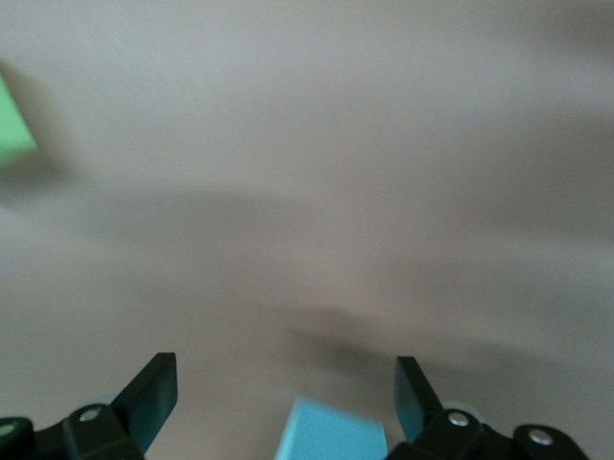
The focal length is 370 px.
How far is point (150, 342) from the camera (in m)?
0.244
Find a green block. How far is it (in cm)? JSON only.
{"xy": [17, 143], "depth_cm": 22.2}
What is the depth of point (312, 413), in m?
0.193
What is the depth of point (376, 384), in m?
0.231
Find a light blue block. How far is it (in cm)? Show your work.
Location: (320, 431)
Edge pixels: (285, 428), (383, 428)
Apparent span = 383 − 285 = 98 px
Physical span ≈ 5.2 cm
Depth = focal length × physical span ÷ apparent span = 370 × 5.2 ÷ 98 = 19.6 cm
